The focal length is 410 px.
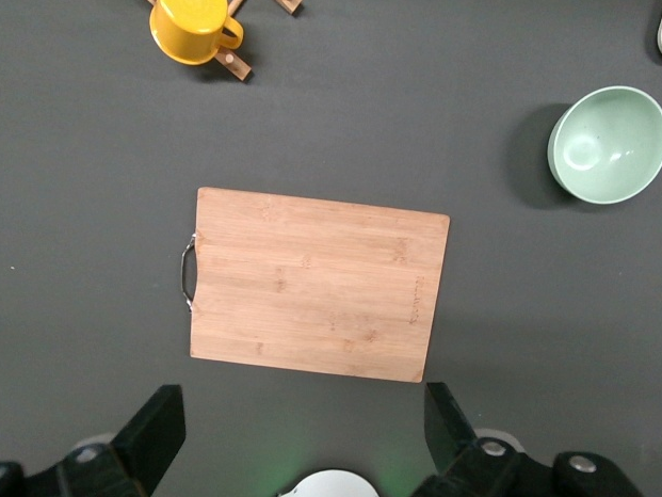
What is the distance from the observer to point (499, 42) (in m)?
0.52

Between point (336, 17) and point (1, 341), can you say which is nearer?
point (336, 17)

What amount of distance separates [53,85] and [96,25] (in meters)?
0.10

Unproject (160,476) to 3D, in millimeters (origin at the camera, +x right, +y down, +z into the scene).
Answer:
(-55, 73, 130)

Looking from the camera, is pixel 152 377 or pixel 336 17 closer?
pixel 336 17

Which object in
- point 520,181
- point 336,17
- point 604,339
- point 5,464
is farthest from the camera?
point 604,339

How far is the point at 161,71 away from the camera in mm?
524

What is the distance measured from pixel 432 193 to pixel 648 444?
1.654 feet

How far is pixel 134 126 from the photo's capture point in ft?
1.76

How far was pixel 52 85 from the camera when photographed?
527 mm

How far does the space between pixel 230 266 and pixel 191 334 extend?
0.12 metres

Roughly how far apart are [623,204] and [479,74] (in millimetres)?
261

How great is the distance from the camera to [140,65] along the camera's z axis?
0.52 metres

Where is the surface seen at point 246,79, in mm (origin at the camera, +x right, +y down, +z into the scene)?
(-107, -214, 525)

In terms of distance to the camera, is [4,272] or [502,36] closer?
[502,36]

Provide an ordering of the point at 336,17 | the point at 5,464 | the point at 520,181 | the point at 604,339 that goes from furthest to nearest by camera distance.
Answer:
the point at 604,339 → the point at 520,181 → the point at 336,17 → the point at 5,464

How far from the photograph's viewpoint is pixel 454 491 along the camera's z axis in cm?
8.3

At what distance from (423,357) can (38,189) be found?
1.875ft

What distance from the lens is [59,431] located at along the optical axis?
61.3 centimetres

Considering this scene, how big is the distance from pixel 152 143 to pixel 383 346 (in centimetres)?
41.1

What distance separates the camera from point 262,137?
537 mm

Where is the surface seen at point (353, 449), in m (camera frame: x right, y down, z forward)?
(0.034, 0.302, 0.614)

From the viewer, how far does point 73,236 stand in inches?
22.07
